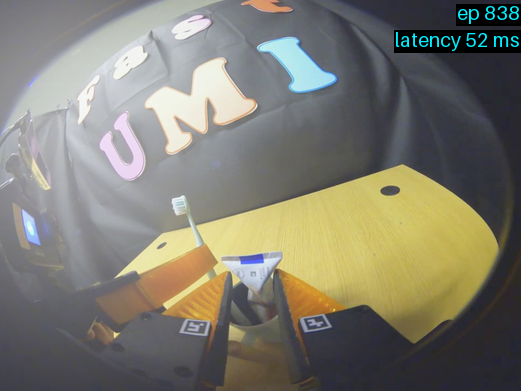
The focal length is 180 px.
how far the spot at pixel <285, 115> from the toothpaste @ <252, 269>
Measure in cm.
48.1 cm
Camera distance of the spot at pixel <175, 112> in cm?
47.7 cm
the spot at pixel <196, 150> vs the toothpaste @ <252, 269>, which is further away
the spot at pixel <196, 150>
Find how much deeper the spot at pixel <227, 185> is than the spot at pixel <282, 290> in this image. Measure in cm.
48.2 cm
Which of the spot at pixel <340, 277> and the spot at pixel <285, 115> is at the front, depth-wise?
the spot at pixel <340, 277>
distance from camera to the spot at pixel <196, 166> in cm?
56.3 cm
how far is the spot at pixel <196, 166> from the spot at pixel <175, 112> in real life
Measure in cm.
23.6 cm
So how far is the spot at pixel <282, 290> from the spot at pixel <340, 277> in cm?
15.6 cm
